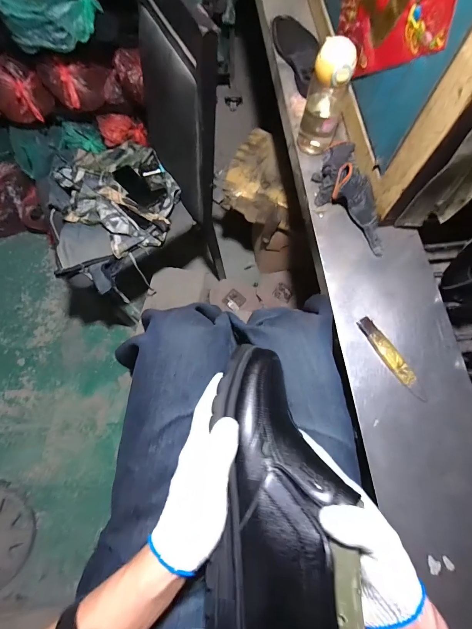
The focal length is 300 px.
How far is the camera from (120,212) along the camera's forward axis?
0.872 meters

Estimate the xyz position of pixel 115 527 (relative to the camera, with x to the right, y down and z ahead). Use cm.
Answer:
(-14.5, 25.7, 36.3)

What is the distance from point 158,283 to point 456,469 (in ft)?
3.159

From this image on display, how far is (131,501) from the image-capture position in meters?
0.368

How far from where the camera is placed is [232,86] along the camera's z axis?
1.764m

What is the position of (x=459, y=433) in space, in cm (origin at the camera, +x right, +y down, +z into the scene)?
(35.8, 19.1, 48.3)

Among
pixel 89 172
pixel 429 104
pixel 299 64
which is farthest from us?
pixel 89 172

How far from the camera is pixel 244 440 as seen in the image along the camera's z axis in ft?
1.032

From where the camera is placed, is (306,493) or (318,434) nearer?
(306,493)

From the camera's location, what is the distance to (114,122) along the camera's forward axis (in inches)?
47.43

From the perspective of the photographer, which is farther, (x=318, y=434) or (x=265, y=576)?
(x=318, y=434)

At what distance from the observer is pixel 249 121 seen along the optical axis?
172.5cm

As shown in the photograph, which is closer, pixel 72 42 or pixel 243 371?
pixel 243 371

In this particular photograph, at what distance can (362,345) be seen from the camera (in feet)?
1.752

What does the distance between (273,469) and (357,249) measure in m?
0.471

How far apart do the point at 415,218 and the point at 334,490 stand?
528mm

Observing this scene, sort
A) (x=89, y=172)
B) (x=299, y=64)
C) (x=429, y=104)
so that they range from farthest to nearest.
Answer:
1. (x=89, y=172)
2. (x=299, y=64)
3. (x=429, y=104)

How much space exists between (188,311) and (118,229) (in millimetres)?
555

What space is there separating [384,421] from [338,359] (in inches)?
4.73

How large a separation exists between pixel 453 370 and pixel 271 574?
0.451 metres

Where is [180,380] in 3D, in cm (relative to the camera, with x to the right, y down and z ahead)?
(-7.3, 8.7, 39.6)

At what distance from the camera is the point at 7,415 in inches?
45.67

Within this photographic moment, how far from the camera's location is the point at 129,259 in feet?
2.889
